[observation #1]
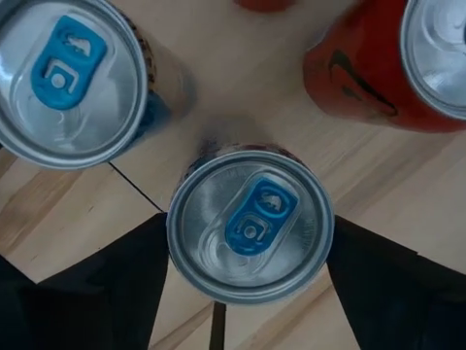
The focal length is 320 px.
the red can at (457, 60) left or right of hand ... right
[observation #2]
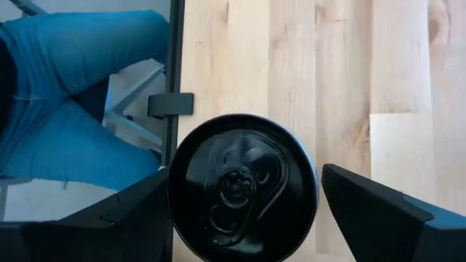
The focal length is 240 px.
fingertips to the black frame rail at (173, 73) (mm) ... 211
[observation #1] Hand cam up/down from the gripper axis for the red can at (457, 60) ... up
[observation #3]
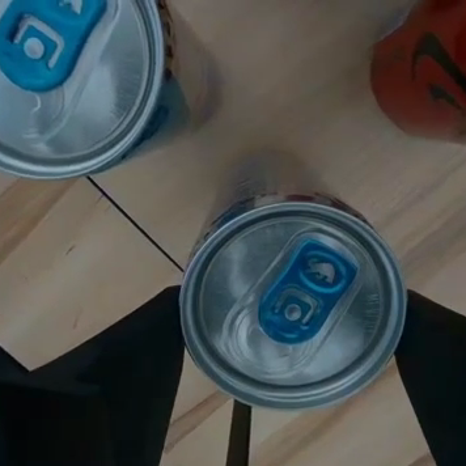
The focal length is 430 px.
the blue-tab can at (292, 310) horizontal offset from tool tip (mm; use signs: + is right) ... -3
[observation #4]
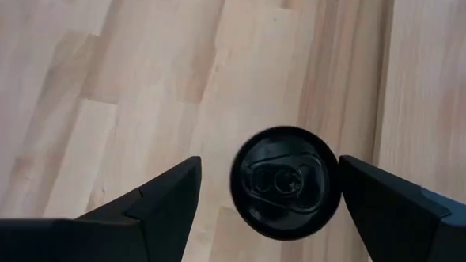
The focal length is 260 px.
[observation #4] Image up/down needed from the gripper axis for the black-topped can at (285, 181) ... down
